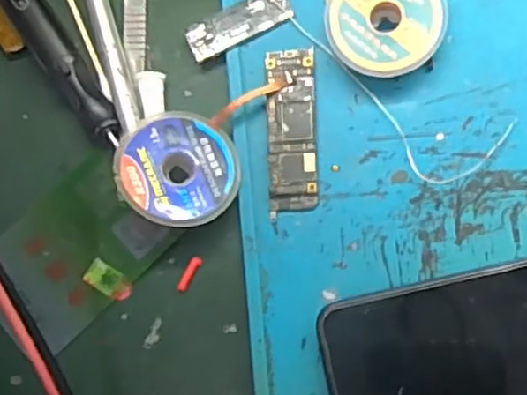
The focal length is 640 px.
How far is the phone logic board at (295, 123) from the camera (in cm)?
25.0
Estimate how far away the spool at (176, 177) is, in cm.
24.8
